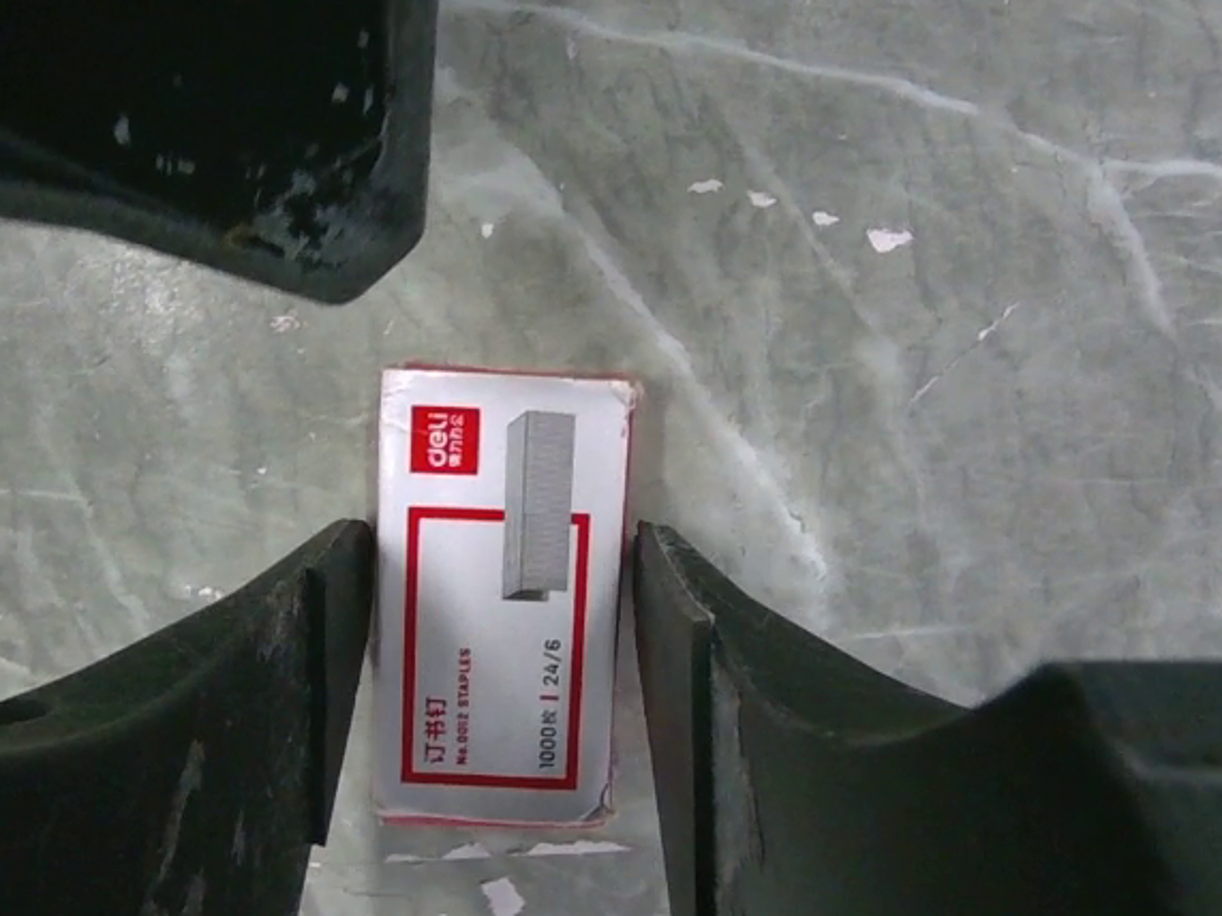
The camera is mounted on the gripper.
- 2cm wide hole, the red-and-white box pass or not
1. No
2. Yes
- 1
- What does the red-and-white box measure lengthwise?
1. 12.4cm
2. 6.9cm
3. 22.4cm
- 2
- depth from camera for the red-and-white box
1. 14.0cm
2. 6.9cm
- 1
